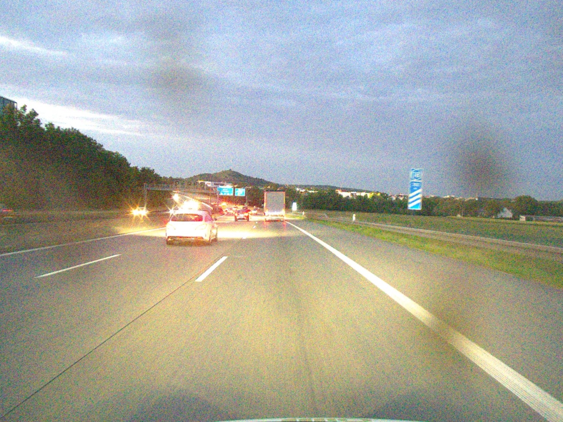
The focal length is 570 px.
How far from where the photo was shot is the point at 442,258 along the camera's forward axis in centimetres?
1852

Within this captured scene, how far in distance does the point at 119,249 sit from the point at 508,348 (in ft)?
57.6

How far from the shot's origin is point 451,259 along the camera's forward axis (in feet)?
60.4

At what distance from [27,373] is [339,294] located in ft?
20.3

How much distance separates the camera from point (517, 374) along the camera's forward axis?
5329 millimetres

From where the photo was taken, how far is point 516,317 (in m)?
8.16

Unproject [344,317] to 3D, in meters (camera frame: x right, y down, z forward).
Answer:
(0.90, 1.45, 8.11)

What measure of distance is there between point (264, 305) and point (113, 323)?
8.26ft

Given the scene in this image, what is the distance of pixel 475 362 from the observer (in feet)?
19.1

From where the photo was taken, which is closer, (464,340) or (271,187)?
(464,340)

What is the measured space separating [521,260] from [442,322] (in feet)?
29.7

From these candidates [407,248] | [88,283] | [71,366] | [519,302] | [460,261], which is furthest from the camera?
[407,248]

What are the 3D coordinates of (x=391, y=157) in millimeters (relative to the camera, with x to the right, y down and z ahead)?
(6155, -2866, 31536)

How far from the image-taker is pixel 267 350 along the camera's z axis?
627 centimetres

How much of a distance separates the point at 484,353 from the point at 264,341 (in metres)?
2.44

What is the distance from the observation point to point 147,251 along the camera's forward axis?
20.7m

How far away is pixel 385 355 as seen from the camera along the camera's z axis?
6051mm

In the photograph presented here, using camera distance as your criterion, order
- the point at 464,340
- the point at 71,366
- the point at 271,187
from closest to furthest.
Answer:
the point at 71,366, the point at 464,340, the point at 271,187

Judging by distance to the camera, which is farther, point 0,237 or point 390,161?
point 390,161

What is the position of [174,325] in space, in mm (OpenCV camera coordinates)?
(-1421, 1447, 7575)

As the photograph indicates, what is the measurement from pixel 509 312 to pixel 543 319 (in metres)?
0.59

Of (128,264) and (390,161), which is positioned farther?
(390,161)

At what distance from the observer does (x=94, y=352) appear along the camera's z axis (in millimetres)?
6138
